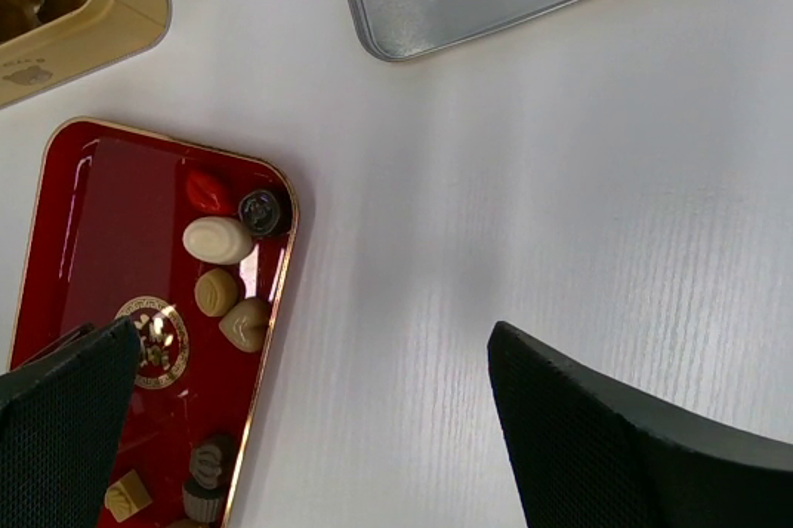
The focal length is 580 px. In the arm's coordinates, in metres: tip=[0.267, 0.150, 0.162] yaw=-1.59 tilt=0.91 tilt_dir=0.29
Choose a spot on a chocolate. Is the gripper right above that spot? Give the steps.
Chocolate: at (265, 212)
Spot straight below the gripper: (423, 296)
Error right in the image ~ -0.078 m
Error up in the image ~ 0.042 m
Image right, in the arm's axes = (cos(yaw), sin(yaw)) = (cos(-1.59), sin(-1.59)) = (-0.019, -1.000)
Image up, in the arm's axes = (-sin(yaw), cos(yaw)) = (1.000, -0.019)
Move = error right * image right + error up * image up = -0.078 * (-0.019, -1.000) + 0.042 * (1.000, -0.019) = (0.043, 0.077) m
Goal = tip + move = (0.267, 0.150) + (0.043, 0.077) = (0.310, 0.227) m
Distance to move = sqrt(0.043**2 + 0.077**2) = 0.088 m
Lined up (within 0.02 m)? 0.088 >= 0.02, so no
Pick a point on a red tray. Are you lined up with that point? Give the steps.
Red tray: at (107, 256)
Spot straight below the gripper: (423, 296)
Error right in the image ~ -0.190 m
Error up in the image ~ 0.017 m
Image right, in the arm's axes = (cos(yaw), sin(yaw)) = (cos(-1.59), sin(-1.59)) = (-0.019, -1.000)
Image up, in the arm's axes = (-sin(yaw), cos(yaw)) = (1.000, -0.019)
Move = error right * image right + error up * image up = -0.190 * (-0.019, -1.000) + 0.017 * (1.000, -0.019) = (0.021, 0.190) m
Goal = tip + move = (0.267, 0.150) + (0.021, 0.190) = (0.288, 0.340) m
Distance to move = sqrt(0.021**2 + 0.190**2) = 0.191 m
Lined up (within 0.02 m)? 0.191 >= 0.02, so no
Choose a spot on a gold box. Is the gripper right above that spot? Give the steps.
Gold box: at (120, 21)
Spot straight below the gripper: (423, 296)
Error right in the image ~ -0.151 m
Error up in the image ~ 0.139 m
Image right, in the arm's axes = (cos(yaw), sin(yaw)) = (cos(-1.59), sin(-1.59)) = (-0.019, -1.000)
Image up, in the arm's axes = (-sin(yaw), cos(yaw)) = (1.000, -0.019)
Move = error right * image right + error up * image up = -0.151 * (-0.019, -1.000) + 0.139 * (1.000, -0.019) = (0.142, 0.148) m
Goal = tip + move = (0.267, 0.150) + (0.142, 0.148) = (0.409, 0.298) m
Distance to move = sqrt(0.142**2 + 0.148**2) = 0.205 m
Lined up (within 0.02 m)? 0.205 >= 0.02, so no
